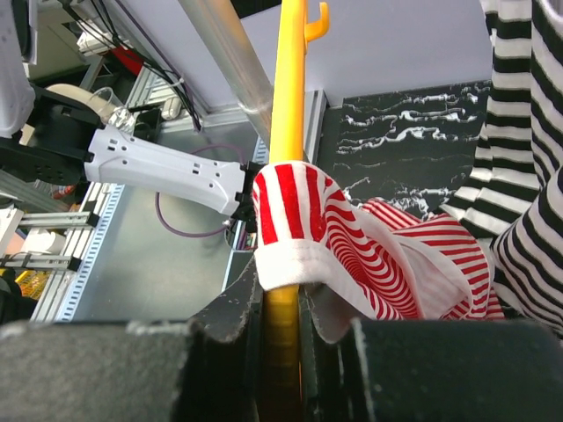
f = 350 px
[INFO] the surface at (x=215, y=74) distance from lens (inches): 28
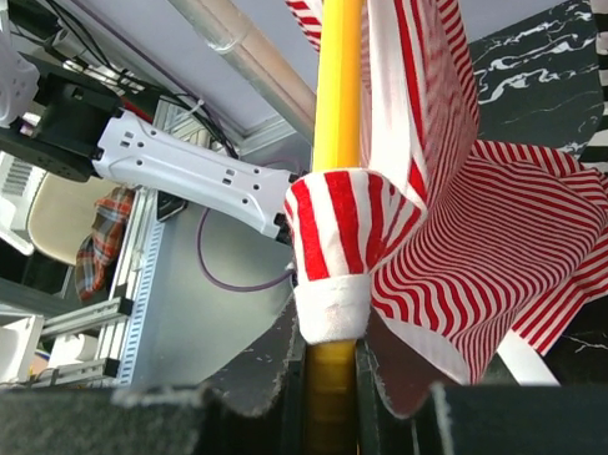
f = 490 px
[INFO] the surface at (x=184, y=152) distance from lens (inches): 19
